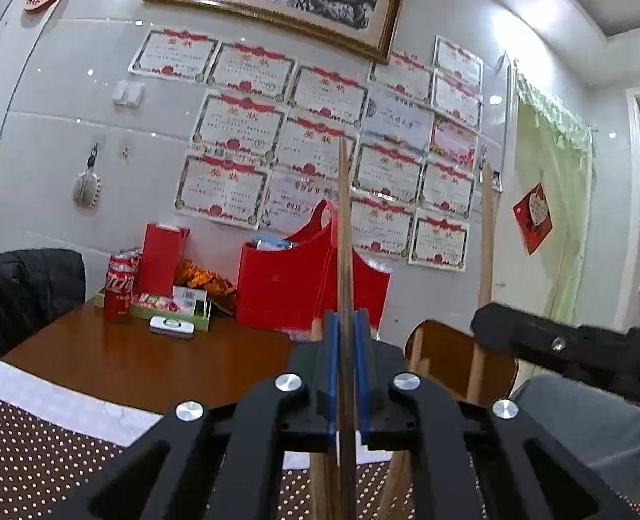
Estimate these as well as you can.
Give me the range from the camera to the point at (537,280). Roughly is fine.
I'd estimate 1.55 metres.
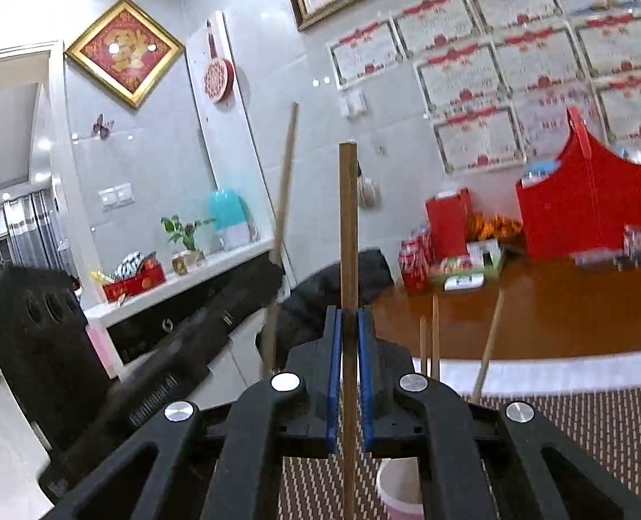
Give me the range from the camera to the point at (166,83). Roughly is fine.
I'd estimate 1.50 metres.
